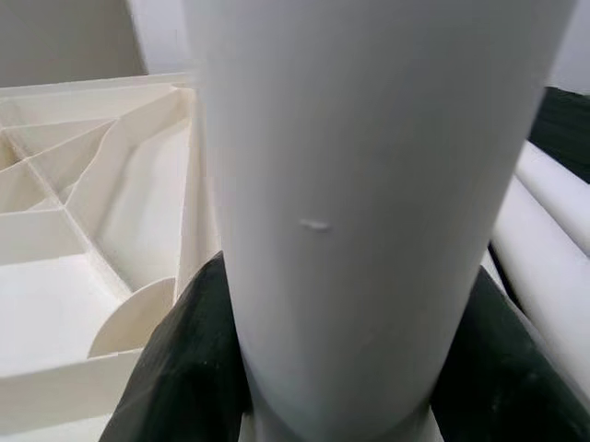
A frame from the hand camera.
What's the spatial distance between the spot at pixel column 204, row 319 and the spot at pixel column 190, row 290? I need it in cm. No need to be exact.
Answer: 1 cm
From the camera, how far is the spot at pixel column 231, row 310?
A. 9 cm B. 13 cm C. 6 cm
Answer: C
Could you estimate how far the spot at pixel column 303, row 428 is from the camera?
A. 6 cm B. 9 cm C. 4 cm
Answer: A
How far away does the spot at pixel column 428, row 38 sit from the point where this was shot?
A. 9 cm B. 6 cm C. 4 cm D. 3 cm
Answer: C
